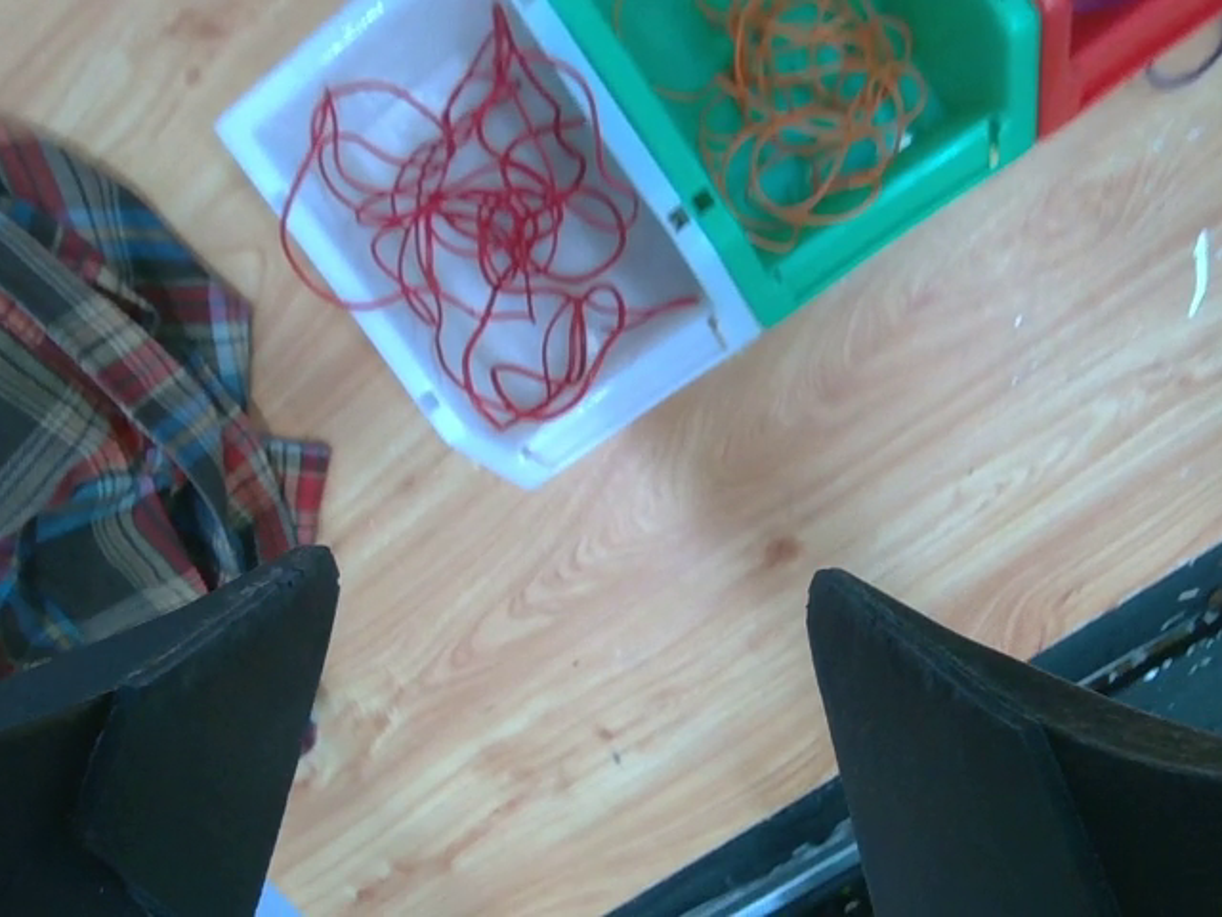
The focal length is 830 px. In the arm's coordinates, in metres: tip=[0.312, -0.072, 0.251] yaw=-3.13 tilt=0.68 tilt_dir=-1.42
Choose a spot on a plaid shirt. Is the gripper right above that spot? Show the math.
Plaid shirt: at (20, 482)
Where the gripper would land: (629, 414)
Gap right in the picture ≈ -0.235 m
Gap up in the picture ≈ -0.025 m
Picture right, in the arm's axes = (cos(yaw), sin(yaw)) = (cos(-3.13), sin(-3.13)) = (-1.000, -0.012)
Picture up, in the arm's axes = (-sin(yaw), cos(yaw)) = (0.012, -1.000)
Move = gap right × picture right + gap up × picture up = -0.235 × (-1.000, -0.012) + (-0.025) × (0.012, -1.000) = (0.235, 0.028) m
Goal = tip + move = (0.312, -0.072) + (0.235, 0.028) = (0.547, -0.044) m
Length of the move = √(0.235² + 0.028²) = 0.237 m
Lined up (within 0.02 m)? 0.237 ≥ 0.02, so no
